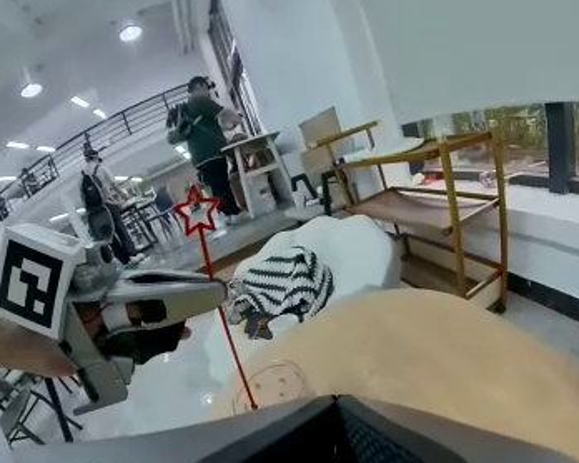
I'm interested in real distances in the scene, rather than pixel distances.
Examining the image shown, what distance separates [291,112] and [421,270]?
1905 millimetres

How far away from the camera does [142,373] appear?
1.29m

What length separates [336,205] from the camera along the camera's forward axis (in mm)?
1343

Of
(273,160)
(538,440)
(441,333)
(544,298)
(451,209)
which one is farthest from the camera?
(273,160)

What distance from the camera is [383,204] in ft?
3.45

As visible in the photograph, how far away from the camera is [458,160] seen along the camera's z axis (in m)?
1.29

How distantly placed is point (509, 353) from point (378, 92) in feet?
4.86

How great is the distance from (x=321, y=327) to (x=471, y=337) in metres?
0.26

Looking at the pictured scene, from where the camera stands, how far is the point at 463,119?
44.05 inches

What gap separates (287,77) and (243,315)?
2.04 metres

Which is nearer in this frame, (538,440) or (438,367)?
(538,440)

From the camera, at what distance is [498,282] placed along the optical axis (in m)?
0.69

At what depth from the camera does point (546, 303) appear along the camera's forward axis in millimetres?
620

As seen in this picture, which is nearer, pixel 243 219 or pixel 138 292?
pixel 138 292

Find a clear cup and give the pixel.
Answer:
(283, 388)

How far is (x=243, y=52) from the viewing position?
2.95m

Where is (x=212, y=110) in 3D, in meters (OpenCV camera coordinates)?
(-0.735, -1.123, 2.293)

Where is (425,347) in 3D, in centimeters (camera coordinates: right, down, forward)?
(19.3, 16.5, 30.1)
